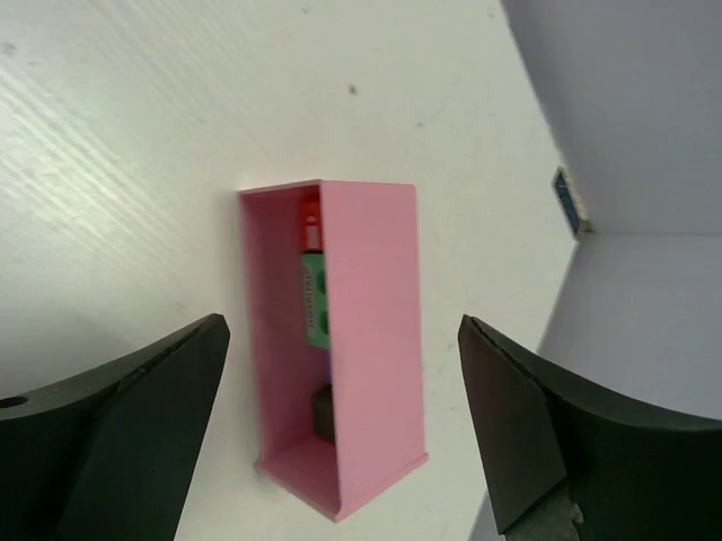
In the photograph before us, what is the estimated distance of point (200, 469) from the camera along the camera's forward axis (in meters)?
0.242

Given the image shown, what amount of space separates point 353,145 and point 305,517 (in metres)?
0.254

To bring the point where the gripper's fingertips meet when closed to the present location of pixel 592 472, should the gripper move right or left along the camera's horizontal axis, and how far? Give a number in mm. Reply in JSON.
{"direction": "right", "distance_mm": 41}

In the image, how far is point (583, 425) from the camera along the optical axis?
6.9 cm

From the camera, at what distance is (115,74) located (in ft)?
0.653

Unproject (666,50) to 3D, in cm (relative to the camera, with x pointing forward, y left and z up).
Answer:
(41.1, -28.7, 21.4)

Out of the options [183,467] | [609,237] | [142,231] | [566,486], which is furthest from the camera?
[609,237]

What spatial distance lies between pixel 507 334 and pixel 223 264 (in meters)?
0.329

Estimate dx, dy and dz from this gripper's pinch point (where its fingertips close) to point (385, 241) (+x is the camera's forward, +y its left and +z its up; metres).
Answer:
(0.078, -0.019, 0.035)

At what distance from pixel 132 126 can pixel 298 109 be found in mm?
98

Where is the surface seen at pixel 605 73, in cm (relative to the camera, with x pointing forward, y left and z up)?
(45.7, -25.5, 21.3)

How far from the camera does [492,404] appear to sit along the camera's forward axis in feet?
0.379

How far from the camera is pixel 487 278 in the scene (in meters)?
0.433

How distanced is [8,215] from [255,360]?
13.7cm

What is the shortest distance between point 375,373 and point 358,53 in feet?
0.697

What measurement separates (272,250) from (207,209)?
0.046m

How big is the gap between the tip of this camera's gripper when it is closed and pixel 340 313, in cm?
5.9

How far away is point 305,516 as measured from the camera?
29.6 centimetres

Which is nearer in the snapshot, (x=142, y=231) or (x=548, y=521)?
(x=548, y=521)

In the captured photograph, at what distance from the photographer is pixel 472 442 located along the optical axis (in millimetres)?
437

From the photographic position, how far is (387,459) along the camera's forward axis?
0.240 metres

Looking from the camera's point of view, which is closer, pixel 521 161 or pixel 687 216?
pixel 521 161

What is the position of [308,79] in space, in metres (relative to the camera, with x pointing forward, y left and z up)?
(0.271, 0.033, 0.122)

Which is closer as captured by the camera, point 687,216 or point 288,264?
point 288,264

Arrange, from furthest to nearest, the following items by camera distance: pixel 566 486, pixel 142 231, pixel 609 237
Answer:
pixel 609 237 → pixel 142 231 → pixel 566 486

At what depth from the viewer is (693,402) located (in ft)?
1.527

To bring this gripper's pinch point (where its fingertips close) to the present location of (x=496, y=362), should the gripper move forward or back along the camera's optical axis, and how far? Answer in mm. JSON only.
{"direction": "back", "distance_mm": 38}
